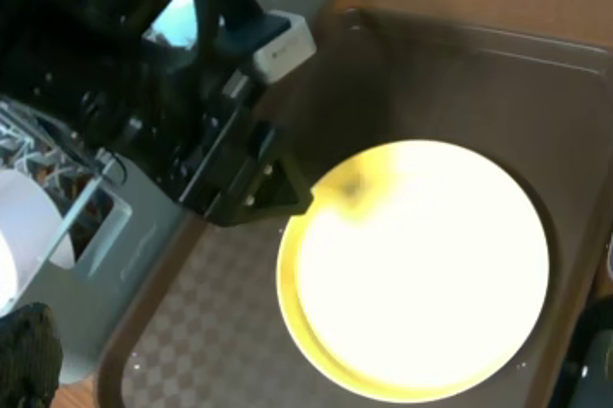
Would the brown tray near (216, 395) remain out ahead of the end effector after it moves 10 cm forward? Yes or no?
yes

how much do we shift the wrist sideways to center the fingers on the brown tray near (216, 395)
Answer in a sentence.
The arm's lateral step to align the jaws with the brown tray near (216, 395) is 80 mm to the left.

